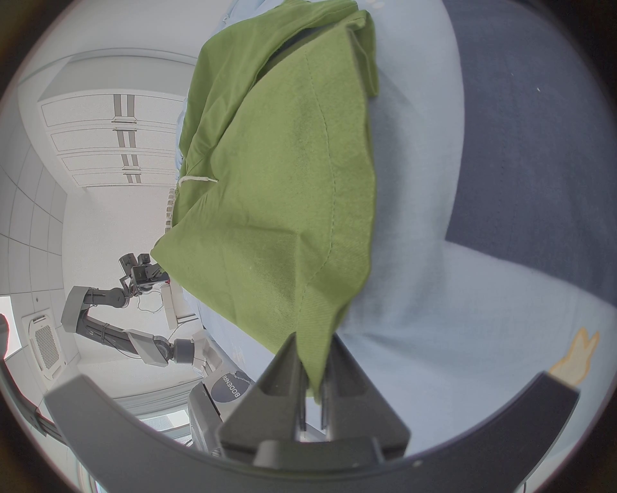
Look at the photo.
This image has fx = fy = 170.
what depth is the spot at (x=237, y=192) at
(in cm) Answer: 15
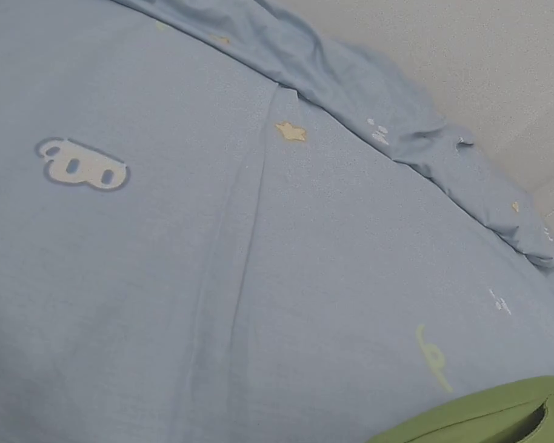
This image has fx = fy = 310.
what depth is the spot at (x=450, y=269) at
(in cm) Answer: 28
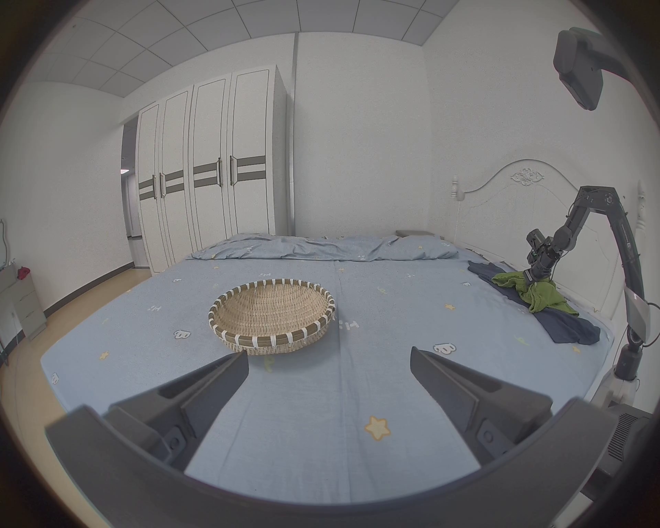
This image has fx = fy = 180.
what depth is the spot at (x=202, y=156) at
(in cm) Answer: 115
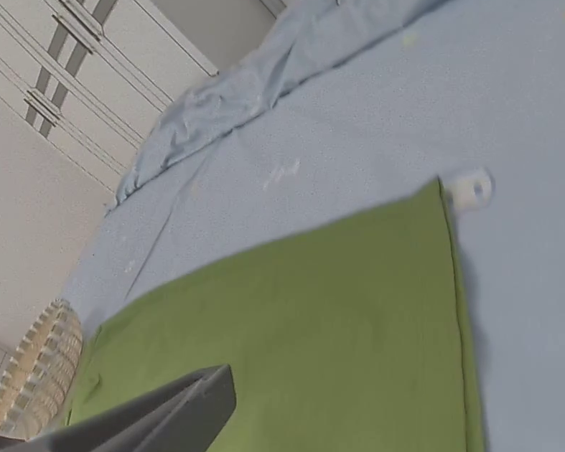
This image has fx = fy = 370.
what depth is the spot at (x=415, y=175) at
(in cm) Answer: 24
